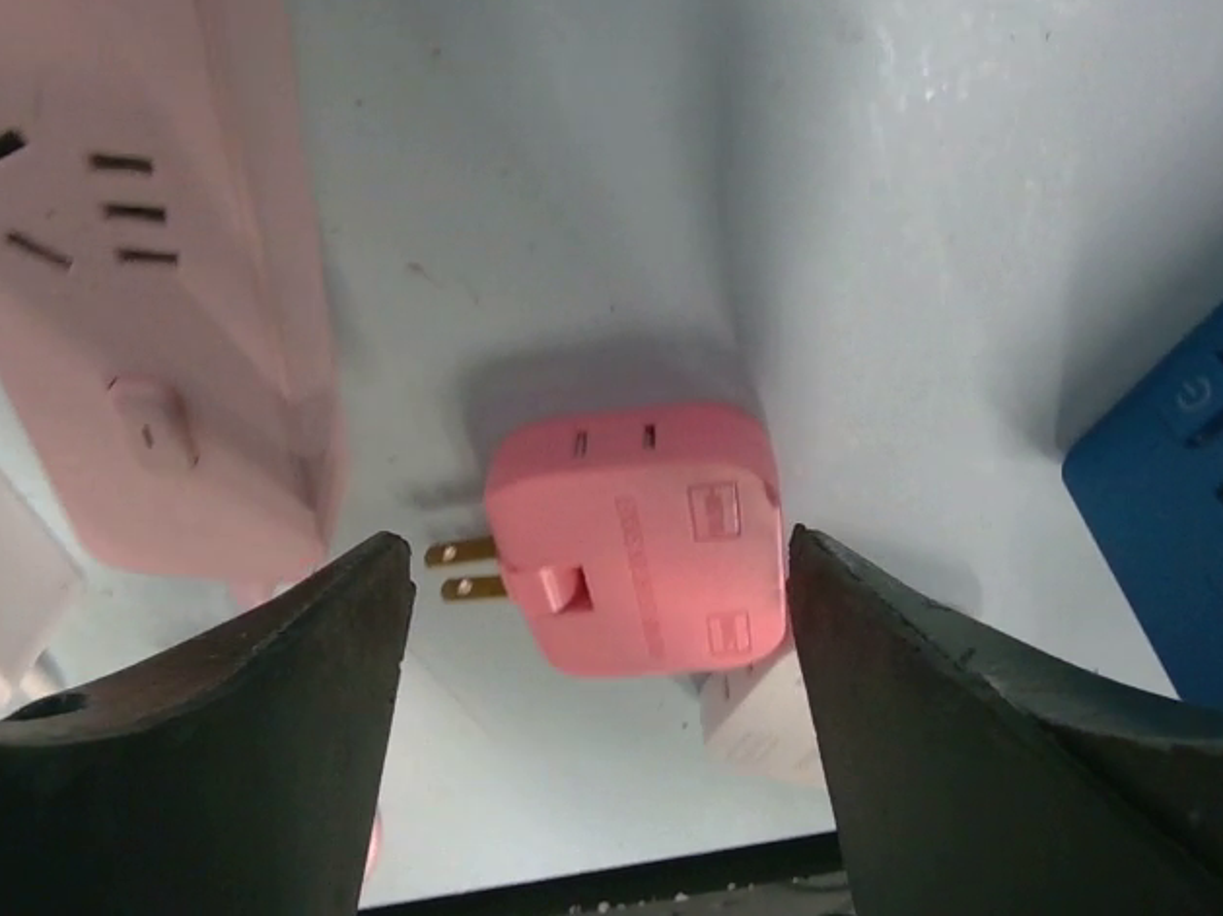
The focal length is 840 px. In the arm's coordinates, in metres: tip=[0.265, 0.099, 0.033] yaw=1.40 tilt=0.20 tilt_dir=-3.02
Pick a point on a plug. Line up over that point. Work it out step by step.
Plug: at (632, 496)
Going straight down, the gripper lands at: (601, 515)
Error right in the picture ≈ 0.006 m
Error up in the picture ≈ 0.005 m
Picture right, in the arm's axes = (cos(yaw), sin(yaw)) = (cos(1.40), sin(1.40)) = (0.170, 0.985)
Picture up, in the arm's axes = (-sin(yaw), cos(yaw)) = (-0.985, 0.170)
Move = error right × picture right + error up × picture up = 0.006 × (0.170, 0.985) + 0.005 × (-0.985, 0.170) = (-0.004, 0.007) m
Goal = tip + move = (0.265, 0.099) + (-0.004, 0.007) = (0.261, 0.106) m
Length of the move = √((-0.004)² + 0.007²) = 0.008 m
Already lined up (within 0.02 m)? 0.008 < 0.02, so yes
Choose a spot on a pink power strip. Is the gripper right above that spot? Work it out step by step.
Pink power strip: at (82, 104)
Going straight down, the gripper lands at: (601, 515)
Error right in the picture ≈ -0.058 m
Error up in the picture ≈ 0.078 m
Picture right, in the arm's axes = (cos(yaw), sin(yaw)) = (cos(1.40), sin(1.40)) = (0.170, 0.985)
Picture up, in the arm's axes = (-sin(yaw), cos(yaw)) = (-0.985, 0.170)
Move = error right × picture right + error up × picture up = -0.058 × (0.170, 0.985) + 0.078 × (-0.985, 0.170) = (-0.087, -0.044) m
Goal = tip + move = (0.265, 0.099) + (-0.087, -0.044) = (0.178, 0.055) m
Length of the move = √((-0.087)² + (-0.044)²) = 0.097 m
Lined up (within 0.02 m)? 0.097 ≥ 0.02, so no
